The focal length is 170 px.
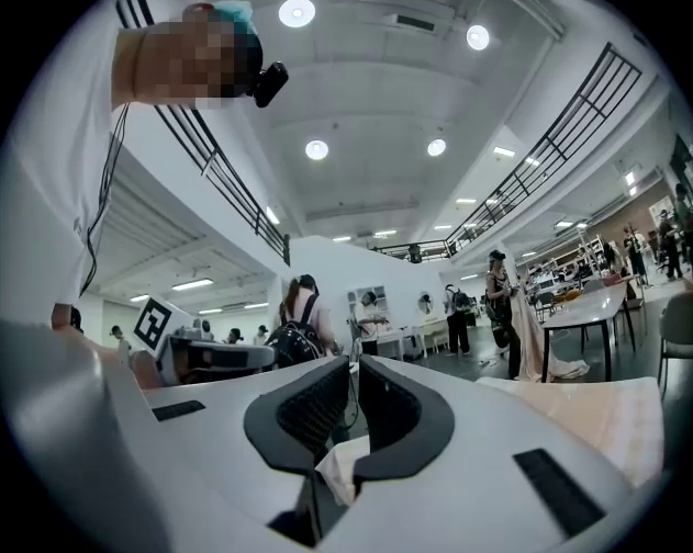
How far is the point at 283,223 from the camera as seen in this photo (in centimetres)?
630.9

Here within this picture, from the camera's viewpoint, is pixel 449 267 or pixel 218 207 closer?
pixel 218 207

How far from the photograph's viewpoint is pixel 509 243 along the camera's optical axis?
11.165 feet

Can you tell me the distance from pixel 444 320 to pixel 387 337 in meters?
1.474

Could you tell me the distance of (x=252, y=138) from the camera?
9.879ft

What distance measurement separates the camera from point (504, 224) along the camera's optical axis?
2.991 meters

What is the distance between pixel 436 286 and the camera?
4.081 metres

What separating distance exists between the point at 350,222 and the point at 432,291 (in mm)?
5037

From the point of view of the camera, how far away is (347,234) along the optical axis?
27.922 feet

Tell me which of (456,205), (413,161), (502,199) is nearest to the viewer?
(502,199)

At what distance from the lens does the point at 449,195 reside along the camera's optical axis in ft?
16.685

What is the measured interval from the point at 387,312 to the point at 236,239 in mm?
3344

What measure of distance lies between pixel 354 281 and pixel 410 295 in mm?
1452

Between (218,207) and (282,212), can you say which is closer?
(218,207)

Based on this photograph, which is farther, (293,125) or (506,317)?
(293,125)

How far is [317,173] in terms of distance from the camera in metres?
4.906

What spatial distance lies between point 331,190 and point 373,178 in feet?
5.271

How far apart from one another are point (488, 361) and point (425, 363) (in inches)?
47.18

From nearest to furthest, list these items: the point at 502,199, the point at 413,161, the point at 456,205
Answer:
1. the point at 502,199
2. the point at 413,161
3. the point at 456,205

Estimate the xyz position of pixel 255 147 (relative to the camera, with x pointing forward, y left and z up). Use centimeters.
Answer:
(325.1, 232.4, 321.6)

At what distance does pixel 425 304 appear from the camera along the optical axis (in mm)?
3905

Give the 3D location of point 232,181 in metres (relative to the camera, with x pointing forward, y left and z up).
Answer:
(2.225, 1.902, 1.556)

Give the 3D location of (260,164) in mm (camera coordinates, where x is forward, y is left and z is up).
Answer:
(3716, 2350, 3029)
